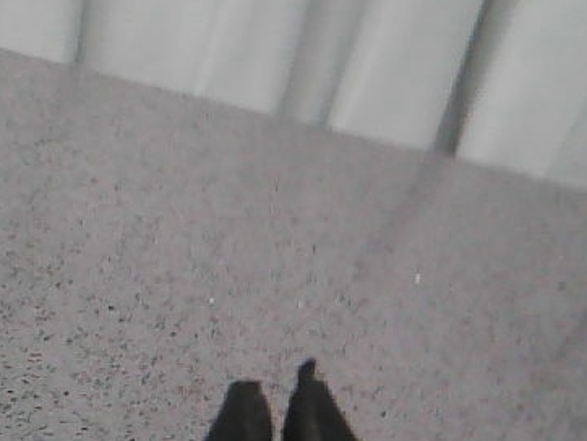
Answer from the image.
Please give distance of pixel x=0, y=70 from pixel x=477, y=328. In inches, please. Digits only.
14.0
Compared with pixel x=341, y=8, is pixel x=477, y=328 closer to the camera? (yes/no)
yes
If I'm looking through this camera, how far away is pixel x=326, y=107 in inches? Digits only.
25.5
How far from the camera would you say pixel x=428, y=23 is in inches? Digits only.
24.0
Which one is deeper in the image, pixel x=0, y=70 or pixel x=122, y=274?
pixel x=0, y=70
